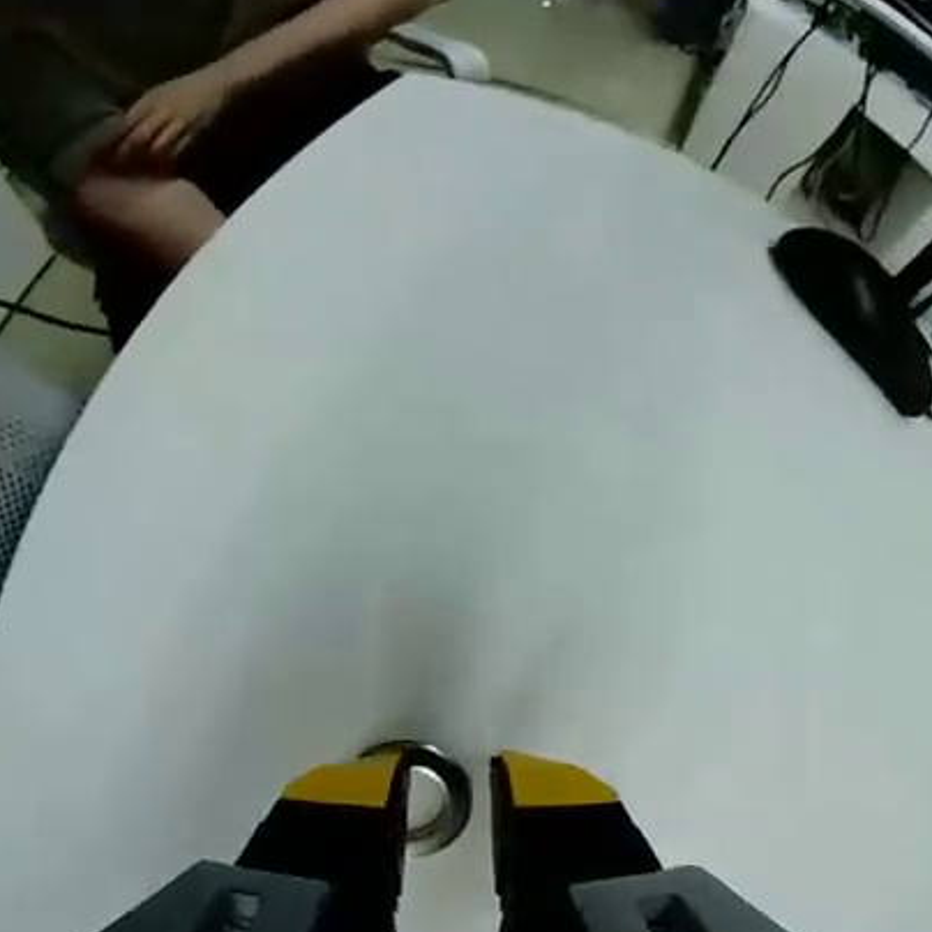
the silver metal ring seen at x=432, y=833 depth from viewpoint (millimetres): 123
